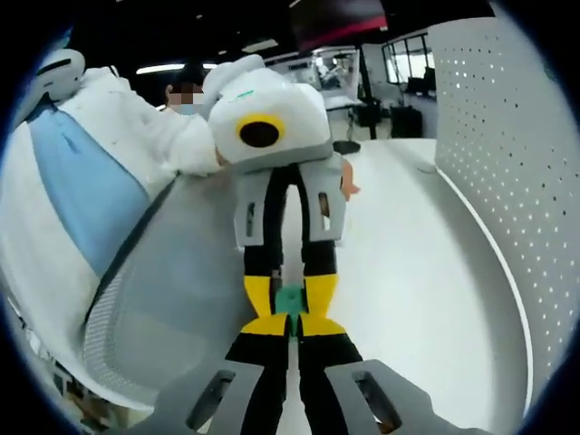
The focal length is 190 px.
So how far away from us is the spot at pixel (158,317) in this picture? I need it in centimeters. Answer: 13.9cm
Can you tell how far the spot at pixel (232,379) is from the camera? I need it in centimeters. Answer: 4.8cm
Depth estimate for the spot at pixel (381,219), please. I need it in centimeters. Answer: 31.0cm
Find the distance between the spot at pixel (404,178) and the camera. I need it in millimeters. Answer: 386mm
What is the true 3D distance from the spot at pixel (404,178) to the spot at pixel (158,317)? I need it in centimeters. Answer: 50.7cm
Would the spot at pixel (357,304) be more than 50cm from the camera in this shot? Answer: no
